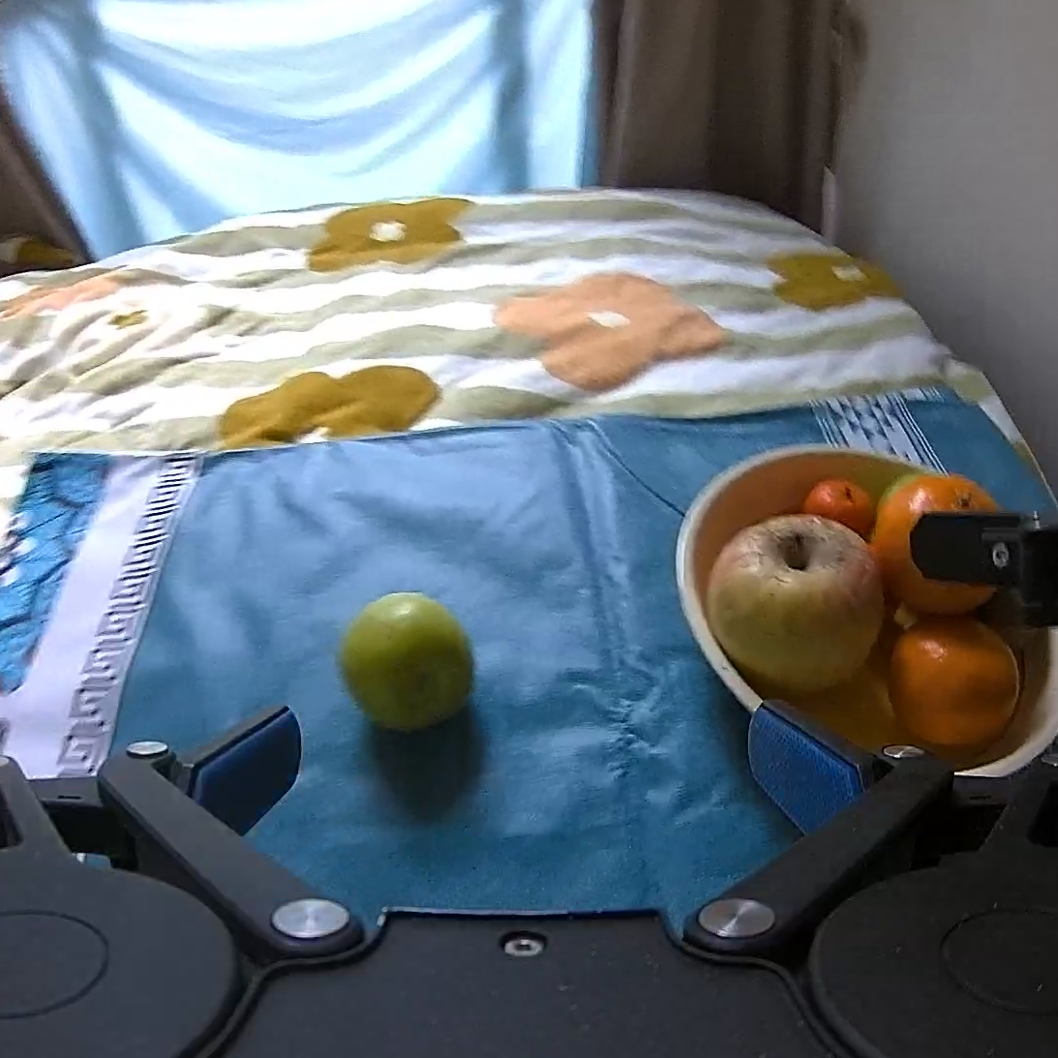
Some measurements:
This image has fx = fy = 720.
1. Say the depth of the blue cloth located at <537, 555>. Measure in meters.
0.356 m.
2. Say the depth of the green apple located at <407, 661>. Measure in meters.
0.265 m.
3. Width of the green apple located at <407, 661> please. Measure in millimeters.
50 mm.
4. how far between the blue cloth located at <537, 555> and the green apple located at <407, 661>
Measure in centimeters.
11.1 cm.
